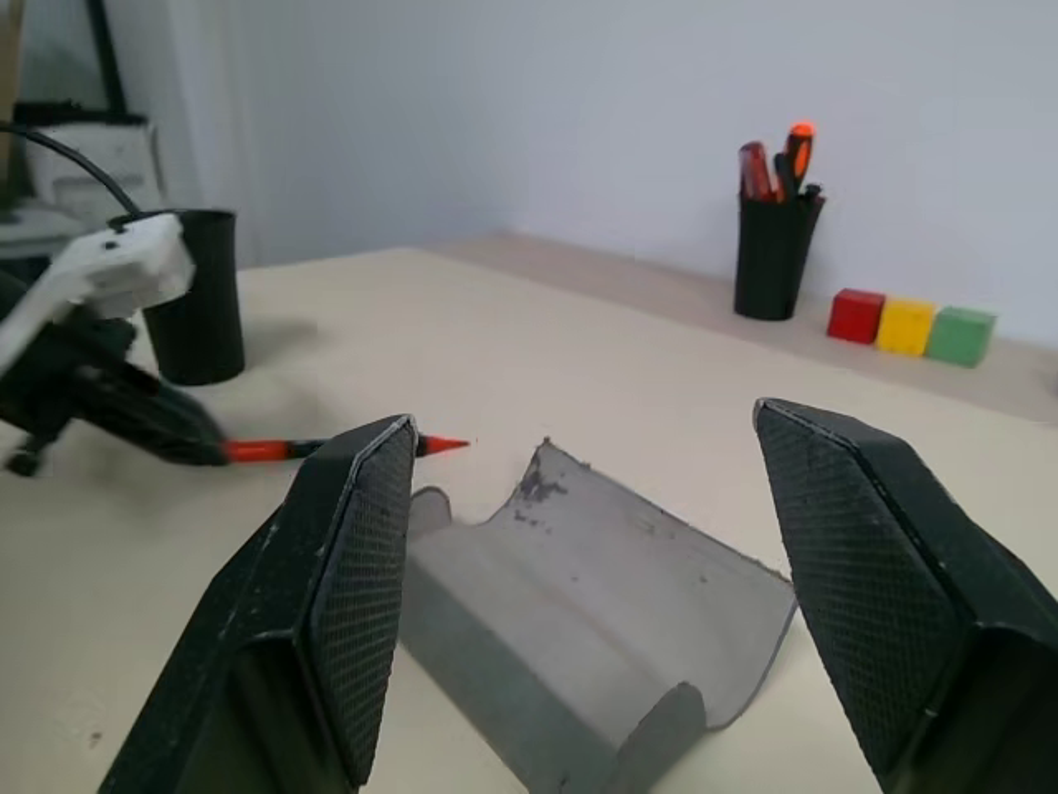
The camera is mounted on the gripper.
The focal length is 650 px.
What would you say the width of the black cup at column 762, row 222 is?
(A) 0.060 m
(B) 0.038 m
A

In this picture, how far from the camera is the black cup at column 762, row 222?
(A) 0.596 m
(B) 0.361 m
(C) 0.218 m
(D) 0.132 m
A

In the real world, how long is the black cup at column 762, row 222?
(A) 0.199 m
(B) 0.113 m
B

